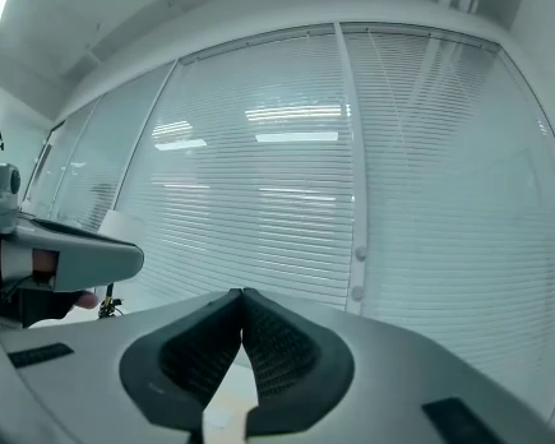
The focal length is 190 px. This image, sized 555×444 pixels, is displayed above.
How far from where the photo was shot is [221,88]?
0.79 meters

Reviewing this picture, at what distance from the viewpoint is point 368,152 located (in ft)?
1.93

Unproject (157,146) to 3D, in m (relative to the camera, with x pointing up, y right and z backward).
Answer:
(0.371, -0.589, -0.784)

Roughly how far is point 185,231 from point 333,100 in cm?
76.0

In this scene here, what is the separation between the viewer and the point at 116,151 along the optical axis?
85.6 centimetres

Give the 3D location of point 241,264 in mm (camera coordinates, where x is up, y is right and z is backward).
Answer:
(-137, -110, -600)

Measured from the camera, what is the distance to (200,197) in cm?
67.5

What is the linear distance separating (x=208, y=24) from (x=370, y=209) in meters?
1.73

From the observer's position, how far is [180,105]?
2.692 ft

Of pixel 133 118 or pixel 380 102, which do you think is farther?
pixel 133 118

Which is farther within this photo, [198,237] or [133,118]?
[133,118]

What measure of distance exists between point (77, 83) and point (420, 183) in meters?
4.62

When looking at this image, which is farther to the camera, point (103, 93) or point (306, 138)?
point (103, 93)

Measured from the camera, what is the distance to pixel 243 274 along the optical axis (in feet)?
1.94

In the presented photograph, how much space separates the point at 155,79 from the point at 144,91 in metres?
0.11

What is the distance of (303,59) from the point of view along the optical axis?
29.04 inches

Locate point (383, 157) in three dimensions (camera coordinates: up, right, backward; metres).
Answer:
(0.196, 0.347, -0.576)

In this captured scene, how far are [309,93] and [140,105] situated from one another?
1066mm

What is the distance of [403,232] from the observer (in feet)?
1.71

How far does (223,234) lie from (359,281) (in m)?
0.43

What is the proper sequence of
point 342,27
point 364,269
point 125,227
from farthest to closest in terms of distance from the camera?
point 342,27 > point 364,269 > point 125,227

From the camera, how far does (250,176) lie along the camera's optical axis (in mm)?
653

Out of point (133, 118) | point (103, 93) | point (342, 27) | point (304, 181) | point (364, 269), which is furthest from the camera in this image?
point (103, 93)
